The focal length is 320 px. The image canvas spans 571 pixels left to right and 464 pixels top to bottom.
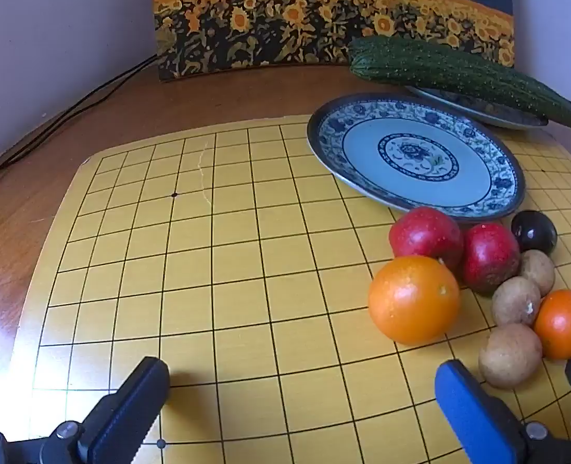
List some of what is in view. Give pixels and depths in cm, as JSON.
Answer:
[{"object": "empty blue-and-white plate", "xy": [414, 160], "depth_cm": 19.5}, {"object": "dark plum", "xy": [534, 231], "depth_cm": 12.9}, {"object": "yellow grid board", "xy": [211, 279], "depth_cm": 14.2}]

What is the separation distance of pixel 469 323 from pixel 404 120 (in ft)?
0.568

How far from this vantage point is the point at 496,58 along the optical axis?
1.112 ft

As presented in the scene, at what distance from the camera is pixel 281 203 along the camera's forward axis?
17.4cm

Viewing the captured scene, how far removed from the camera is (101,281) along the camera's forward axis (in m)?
0.143

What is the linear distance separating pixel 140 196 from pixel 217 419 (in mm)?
143

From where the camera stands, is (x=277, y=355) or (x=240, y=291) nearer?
(x=277, y=355)

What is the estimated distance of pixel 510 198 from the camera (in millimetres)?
158

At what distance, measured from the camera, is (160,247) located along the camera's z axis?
157 millimetres

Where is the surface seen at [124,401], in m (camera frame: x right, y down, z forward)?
(-0.046, 0.046, 0.072)

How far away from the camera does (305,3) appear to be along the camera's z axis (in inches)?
12.22

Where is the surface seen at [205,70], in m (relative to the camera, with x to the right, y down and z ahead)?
(-0.096, -0.197, 0.341)

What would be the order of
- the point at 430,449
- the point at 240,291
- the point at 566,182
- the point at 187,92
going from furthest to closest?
the point at 187,92 > the point at 566,182 > the point at 240,291 > the point at 430,449

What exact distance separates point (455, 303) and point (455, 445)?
55mm

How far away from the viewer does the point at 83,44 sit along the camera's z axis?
12.41 inches

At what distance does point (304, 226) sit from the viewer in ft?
0.531

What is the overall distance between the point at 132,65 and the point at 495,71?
1.454 ft

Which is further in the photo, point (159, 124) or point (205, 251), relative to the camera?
point (159, 124)
